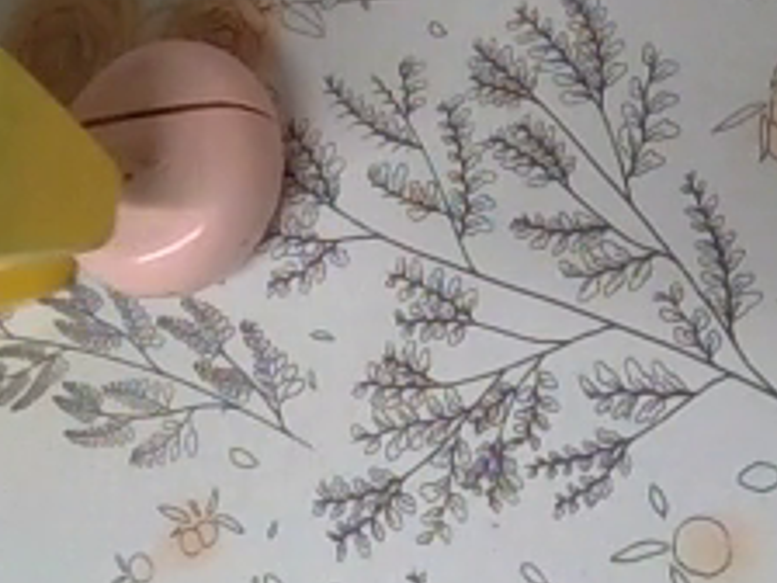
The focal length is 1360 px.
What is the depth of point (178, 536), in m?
0.255
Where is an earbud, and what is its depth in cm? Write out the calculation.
Location: (178, 109)
Edge pixels: (174, 42), (185, 292)
Apparent size = √((185 − 174)² + (292 − 42)²) = 250 px
Physical size ≈ 4.8 cm
Distance from the camera = focal length × physical size / apparent size = 1360 × 4.8 / 250 = 26.1 cm
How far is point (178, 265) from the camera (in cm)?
24.8
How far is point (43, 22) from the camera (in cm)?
30.9
